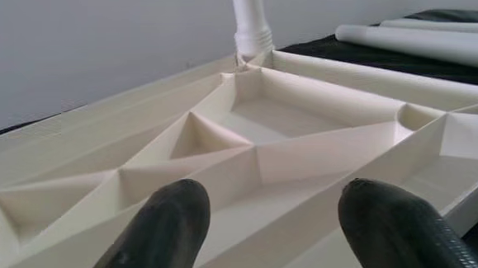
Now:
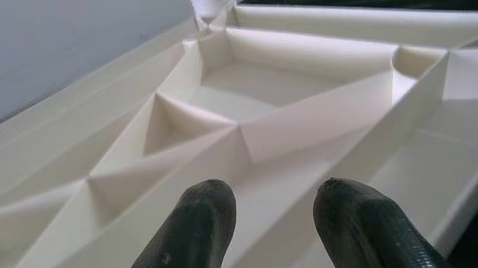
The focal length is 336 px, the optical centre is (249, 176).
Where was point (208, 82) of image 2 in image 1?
[237, 110]
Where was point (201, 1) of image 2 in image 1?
[244, 42]
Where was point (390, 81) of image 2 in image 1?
[392, 130]
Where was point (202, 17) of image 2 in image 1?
[243, 56]
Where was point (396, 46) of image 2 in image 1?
[403, 103]
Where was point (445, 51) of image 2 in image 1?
[444, 112]
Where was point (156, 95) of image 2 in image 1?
[190, 113]
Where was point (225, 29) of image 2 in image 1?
[261, 68]
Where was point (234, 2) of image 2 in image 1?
[272, 46]
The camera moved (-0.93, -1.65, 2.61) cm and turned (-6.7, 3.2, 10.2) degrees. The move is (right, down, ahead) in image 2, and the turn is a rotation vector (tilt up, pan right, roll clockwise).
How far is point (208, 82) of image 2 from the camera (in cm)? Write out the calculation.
Same point in image 1: (237, 110)
Lens distortion: small
With the camera's turn undone = (237, 110) rotated by (6.7, -3.2, -10.2) degrees = (202, 73)
Parallax in y = 73 - 82 = -9 px, too small to triangulate
Depth: about 34.1 cm
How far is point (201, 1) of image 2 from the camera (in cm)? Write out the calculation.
Same point in image 1: (244, 42)
Lens distortion: small
With the camera's turn undone = (244, 42) rotated by (6.7, -3.2, -10.2) degrees = (196, -2)
Parallax in x = 196 - 201 = -5 px, too small to triangulate
Depth: about 35.6 cm
